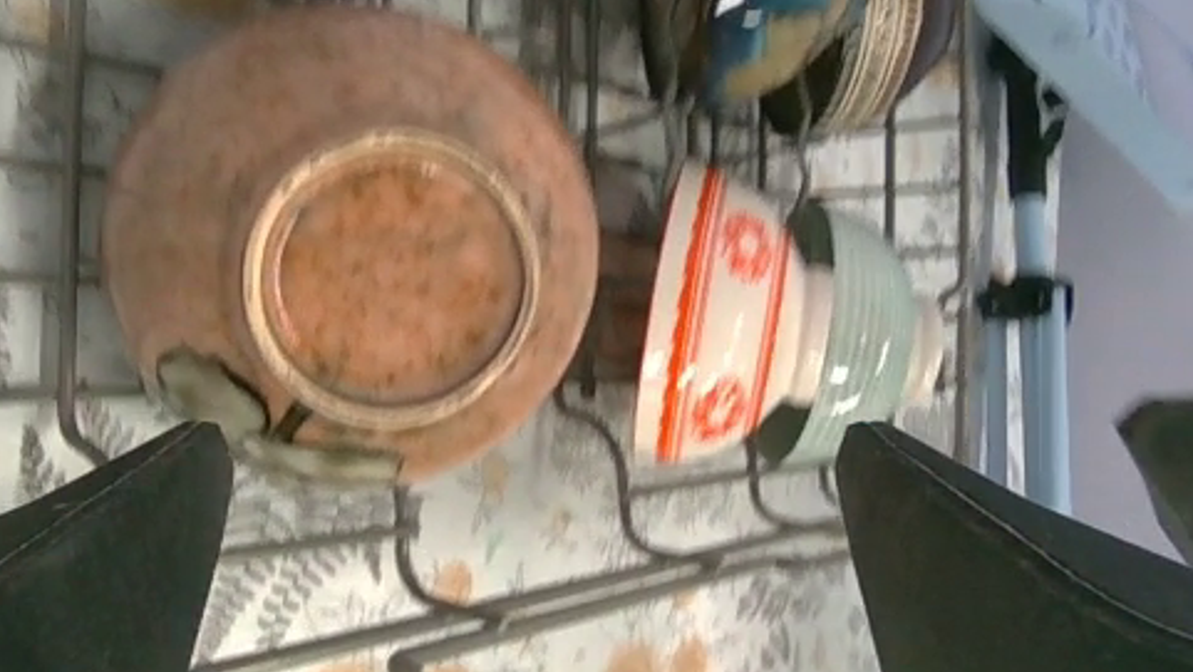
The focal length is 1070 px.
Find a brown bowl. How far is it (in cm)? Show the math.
Location: (348, 212)
Opposite edges: (108, 206), (593, 281)
Apparent size = sqrt((593 - 108)**2 + (281 - 206)**2) = 491 px
Actual size ~ 11.5 cm
Distance from the camera = focal length * actual size / apparent size = 1070 * 11.5 / 491 = 25.1 cm
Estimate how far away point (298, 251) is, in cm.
22.9
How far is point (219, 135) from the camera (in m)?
0.23
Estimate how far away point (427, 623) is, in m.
0.36
